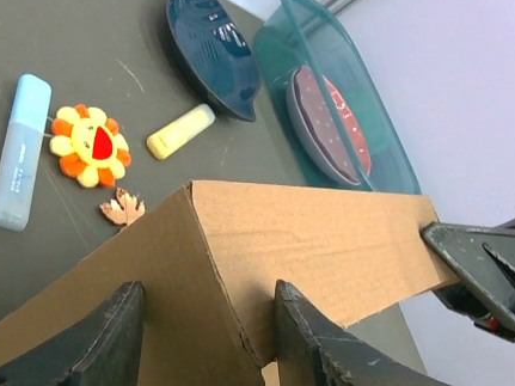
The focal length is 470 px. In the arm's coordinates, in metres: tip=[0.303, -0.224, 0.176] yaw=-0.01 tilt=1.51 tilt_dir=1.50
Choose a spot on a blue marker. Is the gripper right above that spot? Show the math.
Blue marker: pixel (19, 164)
Spot straight below the gripper: (207, 294)
Offset right in the image ≈ -0.028 m
Offset up in the image ≈ 0.136 m
Image right, in the arm's axes = (cos(yaw), sin(yaw)) = (cos(-0.01), sin(-0.01)) = (1.000, -0.010)
Image up, in the arm's axes = (-sin(yaw), cos(yaw)) = (0.010, 1.000)
Move = offset right * image right + offset up * image up = -0.028 * (1.000, -0.010) + 0.136 * (0.010, 1.000) = (-0.027, 0.136) m
Target = tip + move = (0.303, -0.224) + (-0.027, 0.136) = (0.276, -0.088) m
Distance to move = sqrt((-0.027)^2 + 0.136^2) = 0.139 m
Lined up (within 0.02 m)? 0.139 >= 0.02, so no
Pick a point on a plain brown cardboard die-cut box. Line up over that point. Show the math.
Plain brown cardboard die-cut box: pixel (210, 251)
Spot straight below the gripper: (207, 294)
Offset right in the image ≈ -0.013 m
Offset up in the image ≈ 0.004 m
Image right, in the arm's axes = (cos(yaw), sin(yaw)) = (cos(-0.01), sin(-0.01)) = (1.000, -0.010)
Image up, in the arm's axes = (-sin(yaw), cos(yaw)) = (0.010, 1.000)
Move = offset right * image right + offset up * image up = -0.013 * (1.000, -0.010) + 0.004 * (0.010, 1.000) = (-0.013, 0.004) m
Target = tip + move = (0.303, -0.224) + (-0.013, 0.004) = (0.290, -0.220) m
Distance to move = sqrt((-0.013)^2 + 0.004^2) = 0.014 m
Already lined up (within 0.02 m)? 0.014 < 0.02, so yes
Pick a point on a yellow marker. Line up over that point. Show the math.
Yellow marker: pixel (172, 136)
Spot straight below the gripper: (207, 294)
Offset right in the image ≈ 0.092 m (measured parallel to the ground, though from here the point appears left of the landing spot)
Offset up in the image ≈ 0.250 m
Image right, in the arm's axes = (cos(yaw), sin(yaw)) = (cos(-0.01), sin(-0.01)) = (1.000, -0.010)
Image up, in the arm's axes = (-sin(yaw), cos(yaw)) = (0.010, 1.000)
Move = offset right * image right + offset up * image up = 0.092 * (1.000, -0.010) + 0.250 * (0.010, 1.000) = (0.095, 0.249) m
Target = tip + move = (0.303, -0.224) + (0.095, 0.249) = (0.398, 0.025) m
Distance to move = sqrt(0.095^2 + 0.249^2) = 0.267 m
Already lined up (within 0.02 m)? 0.267 >= 0.02, so no
